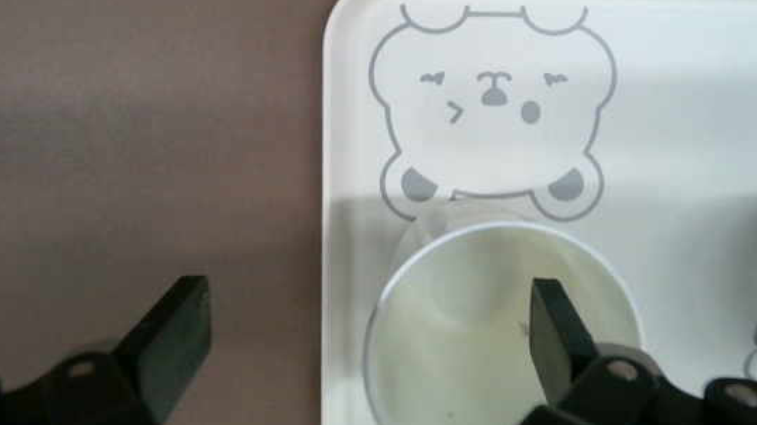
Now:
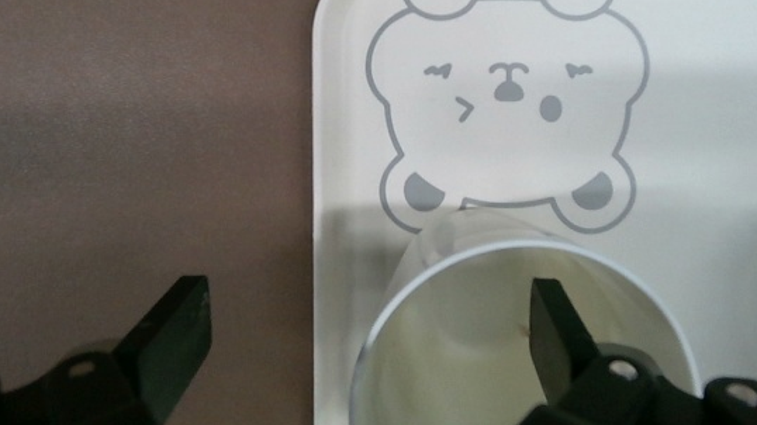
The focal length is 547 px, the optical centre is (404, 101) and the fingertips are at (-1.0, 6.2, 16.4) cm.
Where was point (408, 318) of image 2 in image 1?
[405, 296]
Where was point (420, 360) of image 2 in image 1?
[415, 332]
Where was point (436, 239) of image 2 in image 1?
[430, 226]
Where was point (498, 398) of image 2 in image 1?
[489, 368]
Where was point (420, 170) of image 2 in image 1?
[415, 166]
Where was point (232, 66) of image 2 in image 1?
[250, 72]
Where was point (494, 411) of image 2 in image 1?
[485, 379]
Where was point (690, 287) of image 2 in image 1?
[648, 269]
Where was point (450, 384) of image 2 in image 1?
[441, 352]
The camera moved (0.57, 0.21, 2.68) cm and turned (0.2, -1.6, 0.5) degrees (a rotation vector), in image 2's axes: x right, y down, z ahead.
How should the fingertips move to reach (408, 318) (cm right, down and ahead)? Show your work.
In image 1: (405, 296)
Lens distortion: small
Without the rotation = (405, 296) rotated by (-0.2, 1.6, -0.5) degrees = (422, 298)
Parallax in y = 298 - 318 = -20 px
Pixels from centre = 298 - 101 = 197 px
Depth = (focal length * move down - pixels from centre * move ahead) / parallax = (547 * 0.21 - 197 * 2.68) / (-20) = (114.87 - 527.96) / (-20) = -413.09 / (-20) = 20.7 cm
Right of the camera = (x - centre x) * depth / focal length = (408 - 404) * 20.7 / 547 = 0.2 cm
Down from the camera = (y - centre y) * depth / focal length = (318 - 101) * 20.7 / 547 = 8.2 cm
Offset = (right, down, depth) - fingertips = (0.2, 8.2, 20.7) - (-1.0, 6.2, 16.4) = (1.2, 2.0, 4.3) cm
Between the fingers? no
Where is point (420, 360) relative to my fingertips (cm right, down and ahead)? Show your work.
In image 1: (415, 332)
Lens distortion: small
Without the rotation = (415, 332) rotated by (-0.2, 1.6, -0.5) degrees = (432, 334)
Parallax in y = 334 - 360 = -26 px
Pixels from centre = 334 - 101 = 233 px
Depth = (focal length * move down - pixels from centre * move ahead) / parallax = (547 * 0.21 - 233 * 2.68) / (-26) = (114.87 - 624.44) / (-26) = -509.57 / (-26) = 19.6 cm
Right of the camera = (x - centre x) * depth / focal length = (420 - 404) * 19.6 / 547 = 0.6 cm
Down from the camera = (y - centre y) * depth / focal length = (360 - 101) * 19.6 / 547 = 9.3 cm
Offset = (right, down, depth) - fingertips = (0.6, 9.3, 19.6) - (-1.0, 6.2, 16.4) = (1.6, 3.1, 3.2) cm
Between the fingers? no
